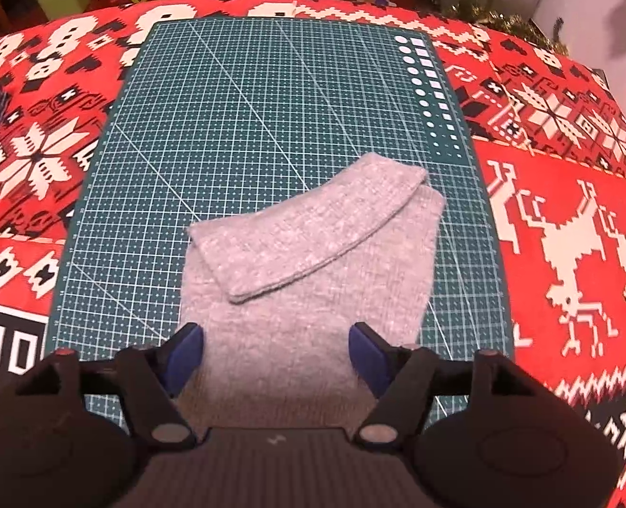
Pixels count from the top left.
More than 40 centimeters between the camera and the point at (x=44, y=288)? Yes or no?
no
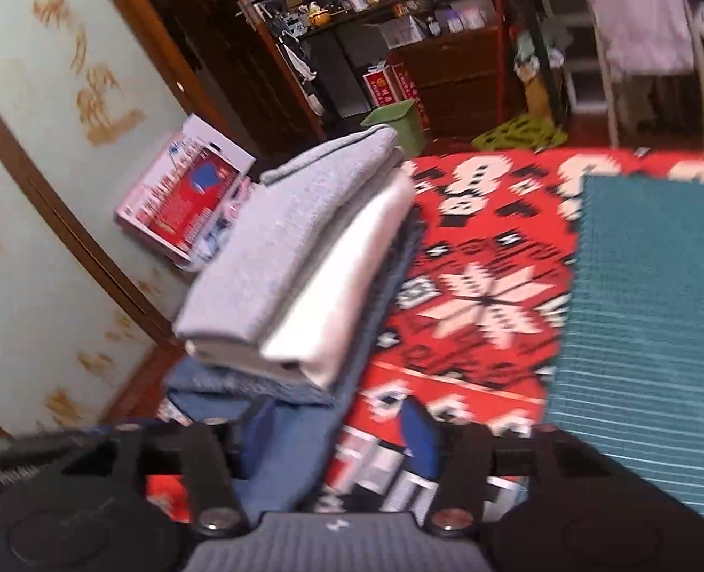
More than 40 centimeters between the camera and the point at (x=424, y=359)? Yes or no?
no
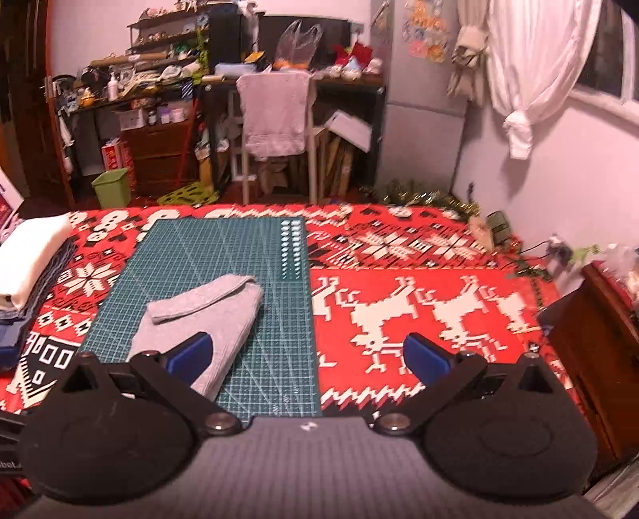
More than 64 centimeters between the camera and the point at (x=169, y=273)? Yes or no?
no
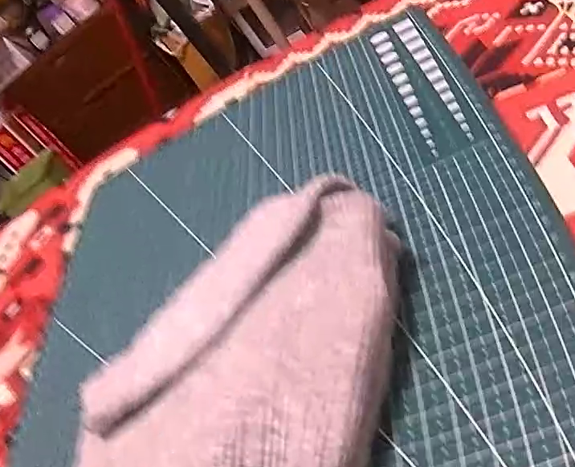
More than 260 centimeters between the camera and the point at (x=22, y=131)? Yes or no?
no
